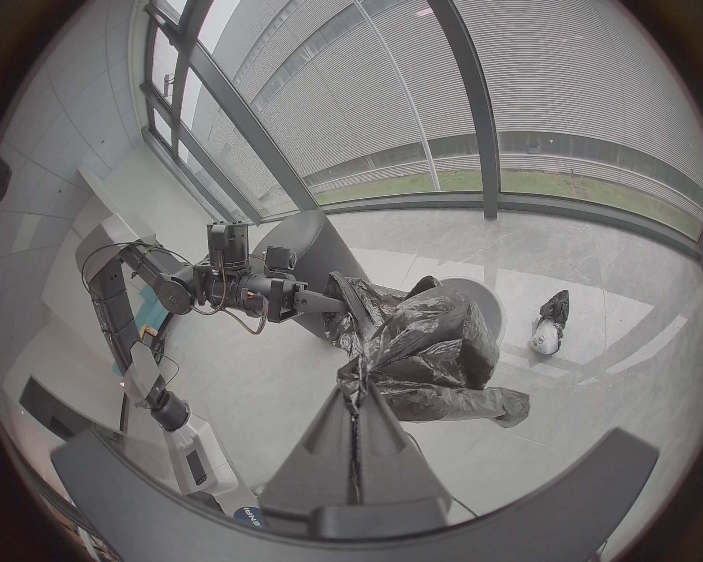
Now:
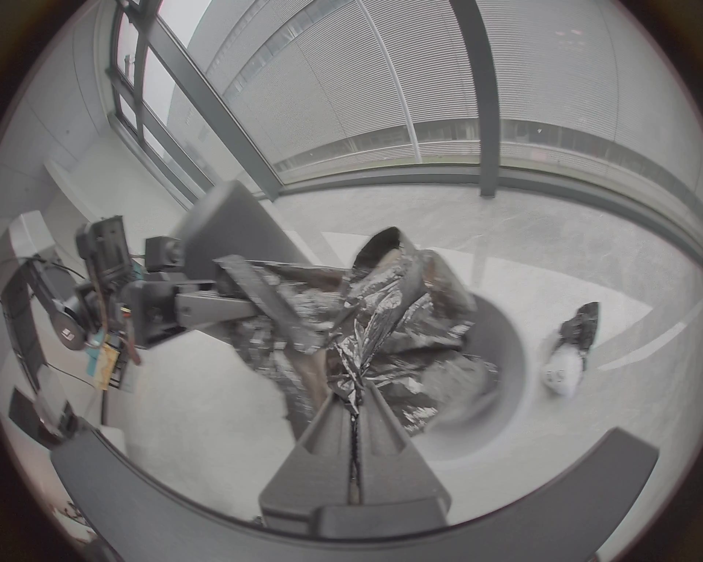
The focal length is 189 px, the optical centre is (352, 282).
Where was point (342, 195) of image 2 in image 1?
[373, 217]
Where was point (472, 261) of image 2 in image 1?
[476, 268]
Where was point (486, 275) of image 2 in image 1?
[486, 278]
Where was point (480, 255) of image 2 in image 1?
[482, 264]
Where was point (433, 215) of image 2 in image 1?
[448, 234]
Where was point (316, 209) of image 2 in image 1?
[352, 228]
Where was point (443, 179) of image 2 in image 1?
[455, 205]
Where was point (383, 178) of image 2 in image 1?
[408, 204]
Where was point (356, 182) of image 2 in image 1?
[385, 206]
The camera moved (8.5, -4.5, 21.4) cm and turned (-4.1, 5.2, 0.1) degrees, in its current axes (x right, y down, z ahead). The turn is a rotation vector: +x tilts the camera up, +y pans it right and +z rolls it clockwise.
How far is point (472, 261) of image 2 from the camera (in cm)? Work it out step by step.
Same point in image 1: (476, 268)
Lens distortion: too large to triangulate
Estimated depth: about 47.3 cm
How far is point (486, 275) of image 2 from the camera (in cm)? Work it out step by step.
Same point in image 1: (486, 278)
Lens distortion: too large to triangulate
Estimated depth: about 43.6 cm
